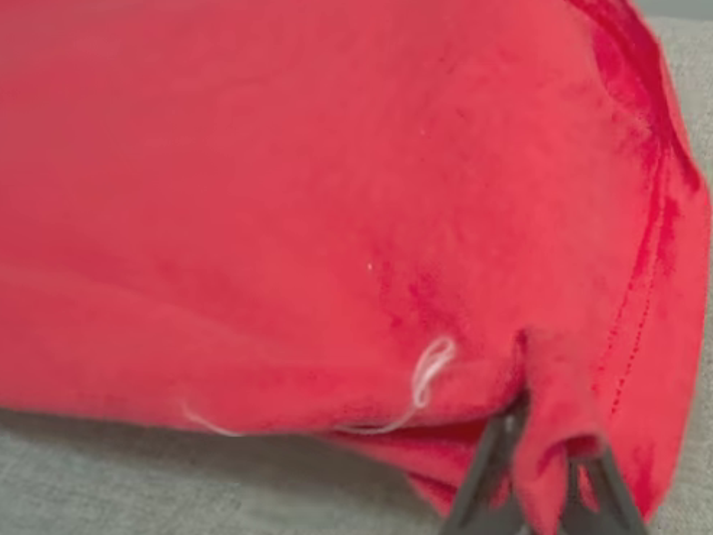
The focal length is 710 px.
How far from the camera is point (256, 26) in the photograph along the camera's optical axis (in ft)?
0.778

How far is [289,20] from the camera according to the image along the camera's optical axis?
233mm

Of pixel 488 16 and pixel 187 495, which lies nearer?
pixel 187 495

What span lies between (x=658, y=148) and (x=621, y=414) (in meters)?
0.073

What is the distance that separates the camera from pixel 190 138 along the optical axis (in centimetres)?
21.6

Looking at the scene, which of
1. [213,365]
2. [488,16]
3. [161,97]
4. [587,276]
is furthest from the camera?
[161,97]

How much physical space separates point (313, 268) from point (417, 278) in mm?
28

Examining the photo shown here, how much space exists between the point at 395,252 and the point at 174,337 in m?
0.055

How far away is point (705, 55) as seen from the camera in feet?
0.776

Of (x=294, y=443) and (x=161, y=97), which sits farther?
(x=161, y=97)

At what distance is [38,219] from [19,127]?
0.130 ft

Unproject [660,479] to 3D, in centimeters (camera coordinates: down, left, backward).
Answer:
(4.1, -5.9, -12.7)

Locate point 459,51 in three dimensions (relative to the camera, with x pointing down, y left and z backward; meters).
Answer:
(-0.057, -0.027, -0.193)

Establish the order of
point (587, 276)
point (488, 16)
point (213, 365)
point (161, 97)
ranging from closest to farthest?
point (587, 276) < point (213, 365) < point (488, 16) < point (161, 97)

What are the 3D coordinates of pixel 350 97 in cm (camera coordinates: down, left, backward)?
(-4.5, 0.1, -20.2)

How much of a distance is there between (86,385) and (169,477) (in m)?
0.028

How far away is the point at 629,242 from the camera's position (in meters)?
0.150

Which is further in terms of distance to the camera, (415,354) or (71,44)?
(71,44)

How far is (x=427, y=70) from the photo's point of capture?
0.195m

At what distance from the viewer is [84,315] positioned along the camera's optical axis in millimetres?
191

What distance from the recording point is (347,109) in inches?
7.88

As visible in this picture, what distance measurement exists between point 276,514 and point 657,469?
7.9 cm

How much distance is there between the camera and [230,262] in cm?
18.8
